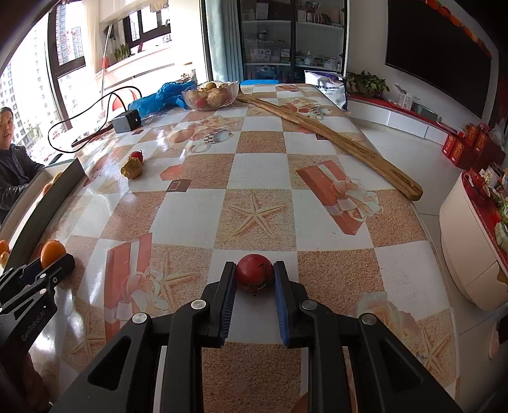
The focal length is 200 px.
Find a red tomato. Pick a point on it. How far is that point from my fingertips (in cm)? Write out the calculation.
Where the fingertips would meet: pixel (257, 271), depth ≈ 12.9 cm
Red tomato: pixel (254, 268), depth ≈ 10.7 cm
Ahead = object depth - fingertip depth = 10.7 - 12.9 = -2.2 cm
Right of the fingertips ≈ -0.2 cm
Down from the fingertips ≈ -0.8 cm
Total distance = sqrt(ahead^2 + right^2 + down^2) = sqrt((-2.2)^2 + (-0.2)^2 + (-0.8)^2) = 2.3 cm
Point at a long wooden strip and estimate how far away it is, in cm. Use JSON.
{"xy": [392, 174], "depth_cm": 17.1}
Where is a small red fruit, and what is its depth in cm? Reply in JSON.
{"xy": [138, 154], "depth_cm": 21.7}
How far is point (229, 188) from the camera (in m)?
0.18
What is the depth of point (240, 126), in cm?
28.0
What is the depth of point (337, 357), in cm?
4.7
